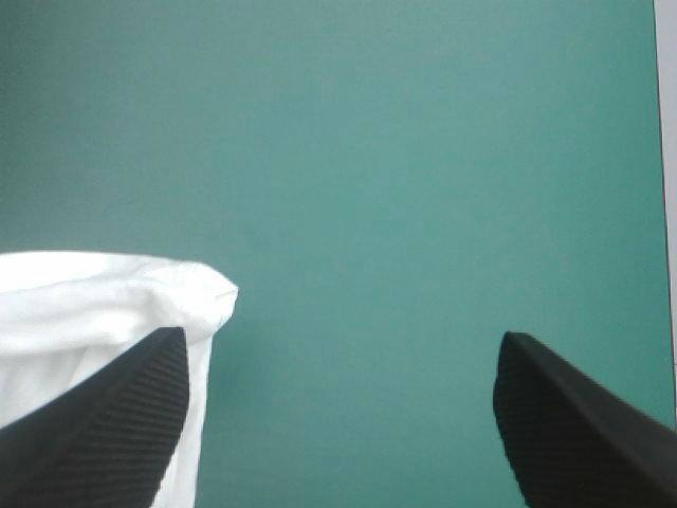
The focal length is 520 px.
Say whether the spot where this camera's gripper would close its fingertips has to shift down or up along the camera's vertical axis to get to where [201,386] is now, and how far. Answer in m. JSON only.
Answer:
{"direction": "down", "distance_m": 0.043}

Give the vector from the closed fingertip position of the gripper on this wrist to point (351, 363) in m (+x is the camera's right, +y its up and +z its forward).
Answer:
(0.007, -0.041, 0.162)

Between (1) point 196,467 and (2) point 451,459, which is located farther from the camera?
(2) point 451,459

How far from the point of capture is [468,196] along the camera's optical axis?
1.070ft

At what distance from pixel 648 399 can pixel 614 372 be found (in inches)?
1.32

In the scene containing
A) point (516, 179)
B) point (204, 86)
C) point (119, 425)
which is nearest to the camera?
point (119, 425)

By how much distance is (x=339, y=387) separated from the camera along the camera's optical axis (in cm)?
28.0

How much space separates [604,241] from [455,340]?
0.446ft

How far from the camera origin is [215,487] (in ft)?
0.828

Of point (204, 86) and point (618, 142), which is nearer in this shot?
point (204, 86)

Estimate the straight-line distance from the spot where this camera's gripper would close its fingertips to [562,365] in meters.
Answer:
0.047

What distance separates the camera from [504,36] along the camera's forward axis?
1.164 feet

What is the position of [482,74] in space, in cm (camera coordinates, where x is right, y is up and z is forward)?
(9.5, 10.1, 34.3)

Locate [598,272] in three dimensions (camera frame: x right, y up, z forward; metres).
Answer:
(0.175, -0.029, 0.353)

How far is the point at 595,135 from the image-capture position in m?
0.370

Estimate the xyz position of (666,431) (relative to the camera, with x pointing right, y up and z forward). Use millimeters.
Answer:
(50, -31, 80)

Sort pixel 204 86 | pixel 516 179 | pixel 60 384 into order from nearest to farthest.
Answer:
pixel 60 384
pixel 204 86
pixel 516 179

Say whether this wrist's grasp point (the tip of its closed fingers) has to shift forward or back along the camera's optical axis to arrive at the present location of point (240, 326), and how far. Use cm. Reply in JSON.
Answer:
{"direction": "forward", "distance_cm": 14.4}

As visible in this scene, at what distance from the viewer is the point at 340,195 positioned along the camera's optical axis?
0.295 meters

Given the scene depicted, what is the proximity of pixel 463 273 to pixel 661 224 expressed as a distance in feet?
0.561

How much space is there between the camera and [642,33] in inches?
15.87

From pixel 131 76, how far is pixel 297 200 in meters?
0.103

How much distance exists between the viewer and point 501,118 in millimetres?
344

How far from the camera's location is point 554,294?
338mm

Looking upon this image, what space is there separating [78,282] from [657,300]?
0.363 metres

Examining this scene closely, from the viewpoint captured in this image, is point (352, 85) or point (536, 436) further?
point (352, 85)

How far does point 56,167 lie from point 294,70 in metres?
0.133
